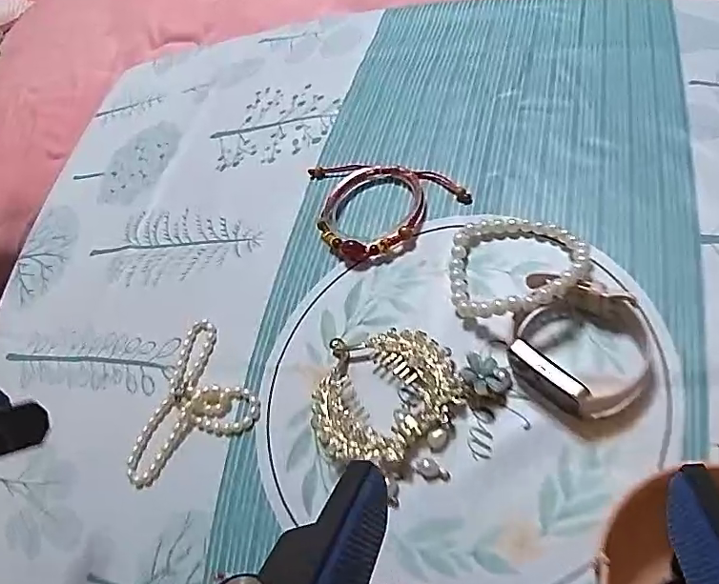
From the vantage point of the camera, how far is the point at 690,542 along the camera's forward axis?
0.283 feet

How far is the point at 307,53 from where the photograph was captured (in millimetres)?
453

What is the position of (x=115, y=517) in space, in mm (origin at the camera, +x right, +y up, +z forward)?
(-147, -121, 297)

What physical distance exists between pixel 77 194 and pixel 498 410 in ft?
1.335

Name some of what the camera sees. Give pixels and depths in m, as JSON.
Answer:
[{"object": "watch", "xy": [576, 371], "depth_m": 0.250}]

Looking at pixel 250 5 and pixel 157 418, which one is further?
pixel 250 5

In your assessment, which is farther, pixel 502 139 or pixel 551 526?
pixel 502 139

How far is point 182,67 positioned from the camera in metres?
0.520

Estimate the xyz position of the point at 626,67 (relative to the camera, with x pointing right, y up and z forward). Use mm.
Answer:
(168, 154, 339)

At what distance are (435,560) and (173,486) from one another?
149 mm

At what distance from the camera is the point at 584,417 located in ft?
0.771

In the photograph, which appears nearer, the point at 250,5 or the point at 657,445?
the point at 657,445

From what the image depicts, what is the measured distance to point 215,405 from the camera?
307 millimetres

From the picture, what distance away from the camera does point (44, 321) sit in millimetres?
403

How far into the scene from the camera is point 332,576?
0.085m

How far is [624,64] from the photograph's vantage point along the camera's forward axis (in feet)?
1.119

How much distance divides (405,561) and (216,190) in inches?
10.80

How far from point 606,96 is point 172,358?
308 mm
